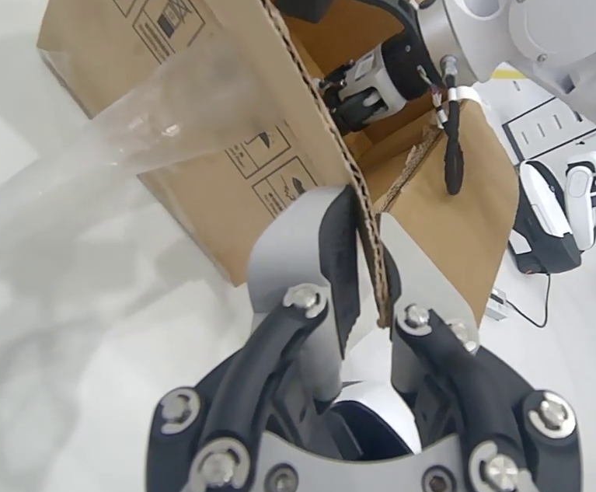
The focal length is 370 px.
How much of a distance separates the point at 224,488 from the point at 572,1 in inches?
11.22

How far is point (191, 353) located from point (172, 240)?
0.090 m

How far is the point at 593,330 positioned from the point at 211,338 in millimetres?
3578

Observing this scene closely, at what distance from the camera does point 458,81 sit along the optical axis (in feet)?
0.843

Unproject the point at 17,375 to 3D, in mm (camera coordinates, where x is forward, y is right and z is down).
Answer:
(242, -165, 76)

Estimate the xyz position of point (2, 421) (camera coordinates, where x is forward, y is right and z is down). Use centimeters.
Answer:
(23.3, -16.8, 9.9)

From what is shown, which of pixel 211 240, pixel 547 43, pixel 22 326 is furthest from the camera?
pixel 211 240

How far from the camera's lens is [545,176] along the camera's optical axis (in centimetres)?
200.6

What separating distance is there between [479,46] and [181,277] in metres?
0.285

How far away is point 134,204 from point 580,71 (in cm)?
34.9

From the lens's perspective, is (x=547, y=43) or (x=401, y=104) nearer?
(x=547, y=43)

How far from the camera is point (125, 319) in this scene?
284mm

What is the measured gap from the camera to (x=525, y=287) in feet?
7.040

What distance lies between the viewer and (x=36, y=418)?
0.242 m

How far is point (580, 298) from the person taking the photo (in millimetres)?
2796

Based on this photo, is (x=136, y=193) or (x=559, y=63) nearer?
(x=559, y=63)

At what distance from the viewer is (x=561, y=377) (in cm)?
216.2

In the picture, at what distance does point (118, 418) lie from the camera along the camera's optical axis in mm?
265

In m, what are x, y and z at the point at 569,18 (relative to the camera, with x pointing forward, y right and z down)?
(0.194, 0.166, -0.141)

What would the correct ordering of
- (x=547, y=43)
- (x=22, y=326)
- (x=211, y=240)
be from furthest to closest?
(x=211, y=240) → (x=22, y=326) → (x=547, y=43)

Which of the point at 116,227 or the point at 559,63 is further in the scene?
the point at 116,227

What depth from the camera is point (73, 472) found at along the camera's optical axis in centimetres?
24.4

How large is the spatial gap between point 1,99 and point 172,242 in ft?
0.496
